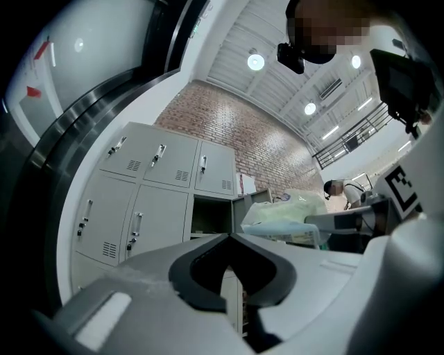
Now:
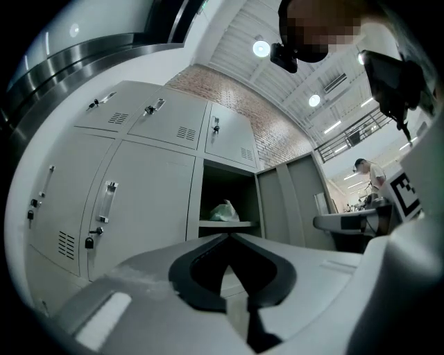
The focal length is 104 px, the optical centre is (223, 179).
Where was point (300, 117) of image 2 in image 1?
[298, 125]
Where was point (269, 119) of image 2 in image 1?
[264, 133]
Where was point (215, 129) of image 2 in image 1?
[202, 168]
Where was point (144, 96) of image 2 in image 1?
[149, 142]
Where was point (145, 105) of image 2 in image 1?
[151, 152]
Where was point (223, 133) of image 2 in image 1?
[209, 170]
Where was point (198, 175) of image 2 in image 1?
[190, 206]
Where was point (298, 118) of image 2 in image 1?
[296, 126]
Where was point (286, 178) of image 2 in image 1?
[250, 206]
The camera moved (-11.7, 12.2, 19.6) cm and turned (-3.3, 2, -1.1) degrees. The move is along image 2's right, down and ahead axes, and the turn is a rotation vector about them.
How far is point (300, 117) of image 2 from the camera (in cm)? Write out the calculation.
In image 1: (298, 125)
Lens distortion: too large to triangulate
Estimated depth ≈ 362.5 cm
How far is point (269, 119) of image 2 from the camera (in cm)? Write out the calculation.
In image 1: (264, 133)
Lens distortion: too large to triangulate
Estimated depth ≈ 202.2 cm
